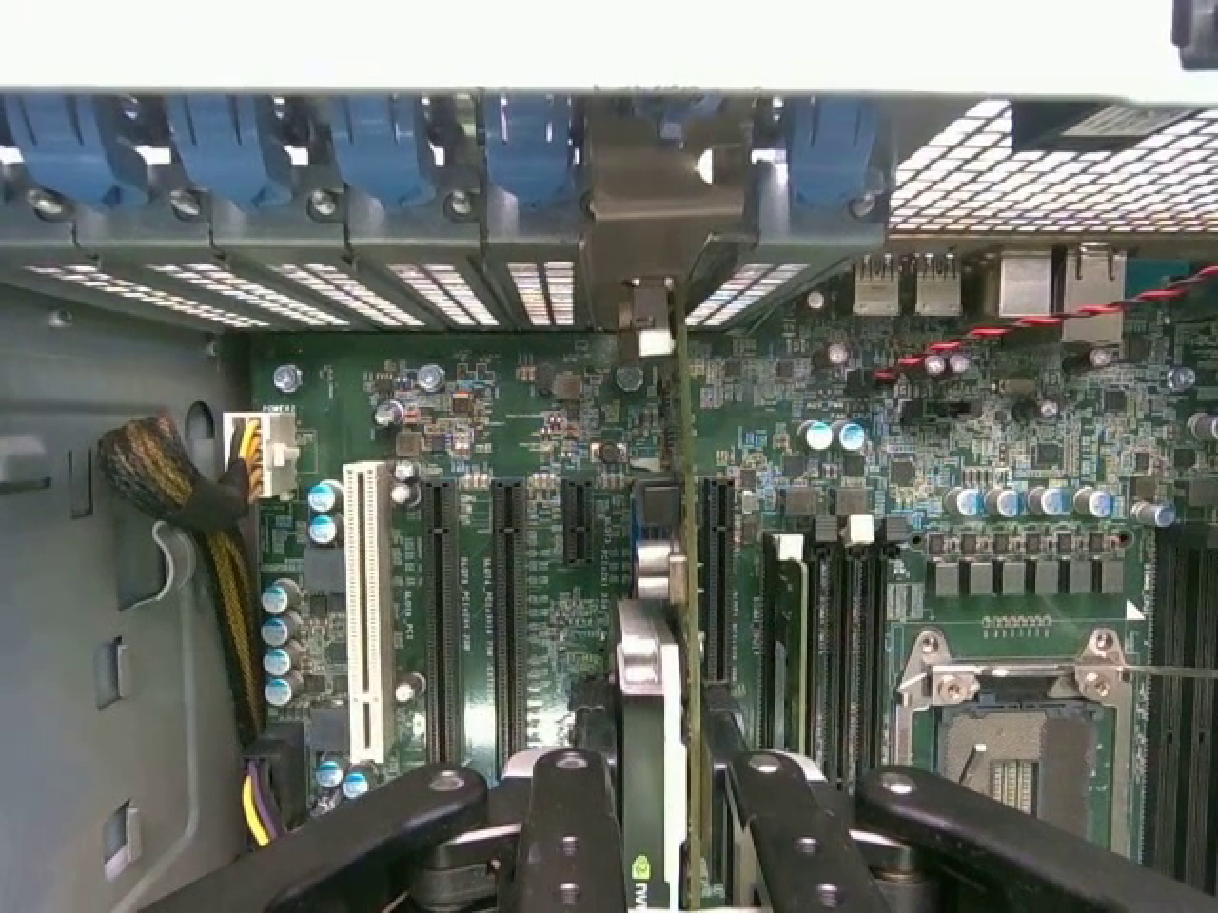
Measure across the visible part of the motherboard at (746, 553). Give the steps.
Real size ≈ 27.5 cm
Edge pixels: (259, 527), (1156, 575)
Size in the image = √((1156 − 259)² + (575 − 527)²) = 898 px
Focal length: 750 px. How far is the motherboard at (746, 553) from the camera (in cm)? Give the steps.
Depth = focal length × real size ÷ size in the image = 750 × 27.5 ÷ 898 = 23.0 cm
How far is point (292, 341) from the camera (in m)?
0.218
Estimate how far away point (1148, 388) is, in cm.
22.9
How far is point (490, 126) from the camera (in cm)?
9.8
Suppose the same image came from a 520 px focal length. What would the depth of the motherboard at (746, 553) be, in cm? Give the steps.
Depth = focal length × real size ÷ size in the image = 520 × 27.5 ÷ 898 = 15.9 cm
